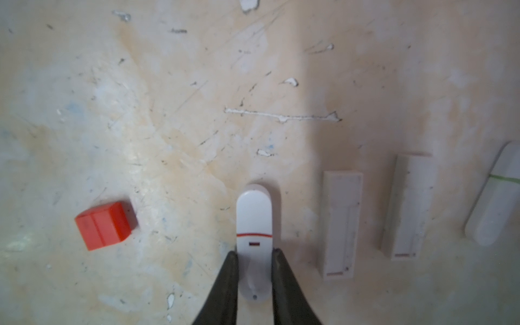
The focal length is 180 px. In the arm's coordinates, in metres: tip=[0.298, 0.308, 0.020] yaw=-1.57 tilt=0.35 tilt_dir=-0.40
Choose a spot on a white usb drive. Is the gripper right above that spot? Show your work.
White usb drive: at (254, 219)
Spot straight below the gripper: (254, 260)
Error right in the picture ≈ -0.001 m
Error up in the picture ≈ 0.023 m
Picture right, in the arm's axes = (cos(yaw), sin(yaw)) = (cos(-1.57), sin(-1.57)) = (0.001, -1.000)
Picture up, in the arm's axes = (-sin(yaw), cos(yaw)) = (1.000, 0.001)
Move = error right * picture right + error up * picture up = -0.001 * (0.001, -1.000) + 0.023 * (1.000, 0.001) = (0.023, 0.001) m
Target = tip + move = (0.298, 0.308) + (0.023, 0.001) = (0.321, 0.309) m
Length of the move = sqrt(0.023^2 + 0.001^2) = 0.023 m
Lined up (within 0.02 m)? 0.023 >= 0.02, so no
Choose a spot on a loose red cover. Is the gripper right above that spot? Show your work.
Loose red cover: at (105, 225)
Spot straight below the gripper: (254, 260)
Error right in the picture ≈ -0.068 m
Error up in the picture ≈ 0.022 m
Picture right, in the arm's axes = (cos(yaw), sin(yaw)) = (cos(-1.57), sin(-1.57)) = (0.001, -1.000)
Picture up, in the arm's axes = (-sin(yaw), cos(yaw)) = (1.000, 0.001)
Move = error right * picture right + error up * picture up = -0.068 * (0.001, -1.000) + 0.022 * (1.000, 0.001) = (0.022, 0.068) m
Target = tip + move = (0.298, 0.308) + (0.022, 0.068) = (0.320, 0.376) m
Length of the move = sqrt(0.022^2 + 0.068^2) = 0.071 m
Lined up (within 0.02 m)? 0.071 >= 0.02, so no
